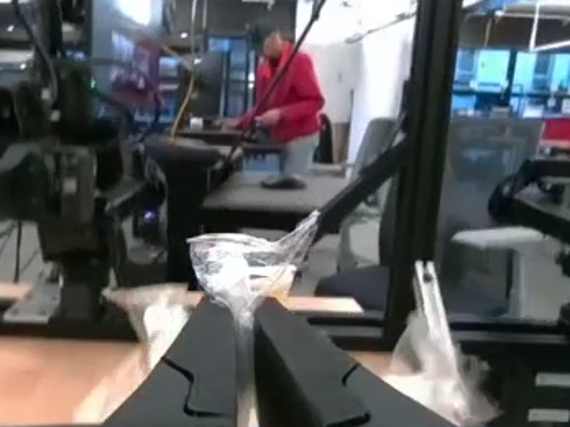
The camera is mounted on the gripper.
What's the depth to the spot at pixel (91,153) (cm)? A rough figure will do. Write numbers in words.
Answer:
Thirty-nine centimetres.
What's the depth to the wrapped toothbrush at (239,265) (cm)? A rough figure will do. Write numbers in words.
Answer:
Eleven centimetres.
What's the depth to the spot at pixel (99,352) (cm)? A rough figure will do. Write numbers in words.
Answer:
Fifty-four centimetres.
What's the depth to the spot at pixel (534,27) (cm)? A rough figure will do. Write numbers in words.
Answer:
Four hundred sixty-six centimetres.
